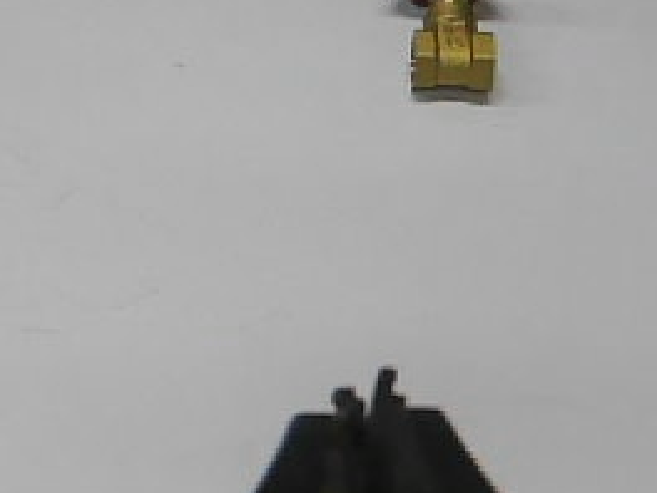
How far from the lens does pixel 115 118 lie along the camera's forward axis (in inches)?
19.37

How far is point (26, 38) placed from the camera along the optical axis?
52.4cm

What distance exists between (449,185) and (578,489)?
139 mm

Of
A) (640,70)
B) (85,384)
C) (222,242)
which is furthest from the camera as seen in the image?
(640,70)

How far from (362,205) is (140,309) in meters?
0.10

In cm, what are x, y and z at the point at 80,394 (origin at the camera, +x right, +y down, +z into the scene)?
(-8.0, 4.8, 40.0)

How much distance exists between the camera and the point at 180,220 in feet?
1.49

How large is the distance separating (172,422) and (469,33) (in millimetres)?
210

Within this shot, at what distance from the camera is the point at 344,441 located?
0.381ft

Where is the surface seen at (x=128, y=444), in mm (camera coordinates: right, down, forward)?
(-63, 62, 387)

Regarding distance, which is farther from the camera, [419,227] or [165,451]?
[419,227]

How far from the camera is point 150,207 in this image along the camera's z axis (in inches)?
18.08

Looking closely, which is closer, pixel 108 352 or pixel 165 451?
pixel 165 451

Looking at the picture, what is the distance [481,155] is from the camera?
0.49 metres

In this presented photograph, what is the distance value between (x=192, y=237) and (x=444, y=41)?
0.450ft

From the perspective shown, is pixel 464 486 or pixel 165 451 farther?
pixel 165 451

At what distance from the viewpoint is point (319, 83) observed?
51.3 centimetres

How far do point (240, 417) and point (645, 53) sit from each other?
259 mm

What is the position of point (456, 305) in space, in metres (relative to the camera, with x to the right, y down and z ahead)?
(0.045, 0.021, 0.431)

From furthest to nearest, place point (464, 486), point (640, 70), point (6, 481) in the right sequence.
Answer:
point (640, 70) > point (6, 481) > point (464, 486)

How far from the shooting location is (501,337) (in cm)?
42.2

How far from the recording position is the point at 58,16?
0.54 m

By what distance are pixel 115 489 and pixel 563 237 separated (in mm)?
189
